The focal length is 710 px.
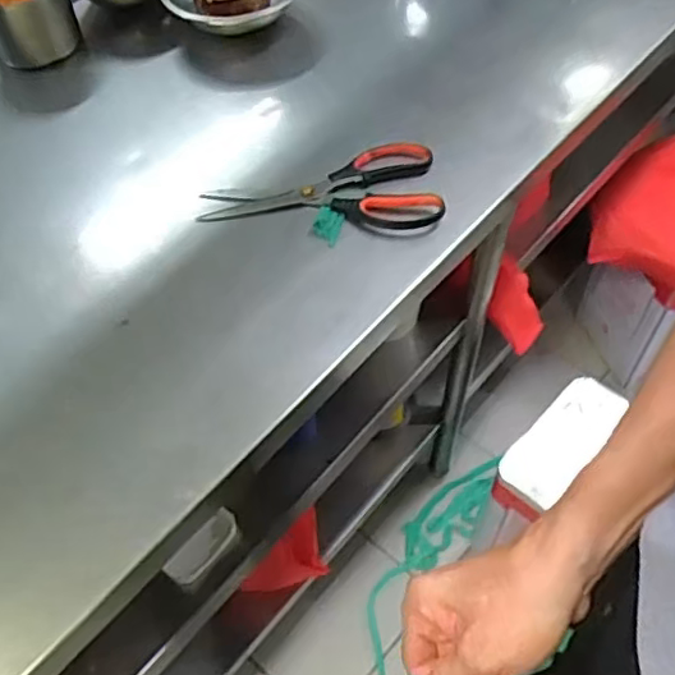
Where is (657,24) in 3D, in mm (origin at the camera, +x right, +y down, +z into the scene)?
(636, -623, 1443)

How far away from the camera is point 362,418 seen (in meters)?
0.921

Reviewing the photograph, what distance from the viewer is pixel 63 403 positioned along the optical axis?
602mm

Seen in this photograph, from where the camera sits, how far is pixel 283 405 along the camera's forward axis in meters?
0.601

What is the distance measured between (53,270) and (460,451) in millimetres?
983

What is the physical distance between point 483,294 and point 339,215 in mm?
364

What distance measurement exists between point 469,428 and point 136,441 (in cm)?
99.6

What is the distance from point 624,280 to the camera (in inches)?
55.20

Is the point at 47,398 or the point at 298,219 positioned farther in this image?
the point at 298,219

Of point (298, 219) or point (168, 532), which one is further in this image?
point (298, 219)

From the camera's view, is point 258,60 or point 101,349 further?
point 258,60

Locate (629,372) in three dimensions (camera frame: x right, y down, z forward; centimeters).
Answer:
(60.6, 7.3, 150.7)

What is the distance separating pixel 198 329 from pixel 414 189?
0.849 feet

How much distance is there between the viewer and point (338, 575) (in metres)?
1.299

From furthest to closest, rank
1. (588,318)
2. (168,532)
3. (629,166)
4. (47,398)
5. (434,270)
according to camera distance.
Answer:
(588,318), (629,166), (434,270), (47,398), (168,532)

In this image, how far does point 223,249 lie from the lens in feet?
2.248

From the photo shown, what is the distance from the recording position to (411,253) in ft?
2.224

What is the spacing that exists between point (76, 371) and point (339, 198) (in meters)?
0.299

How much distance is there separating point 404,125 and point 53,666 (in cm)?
63.2

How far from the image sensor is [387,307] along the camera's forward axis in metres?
0.648

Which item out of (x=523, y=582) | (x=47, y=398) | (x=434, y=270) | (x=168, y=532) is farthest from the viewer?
(x=434, y=270)

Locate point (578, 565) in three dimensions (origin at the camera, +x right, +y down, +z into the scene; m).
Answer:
(0.127, 0.121, 0.383)

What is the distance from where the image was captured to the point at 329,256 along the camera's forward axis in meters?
0.679
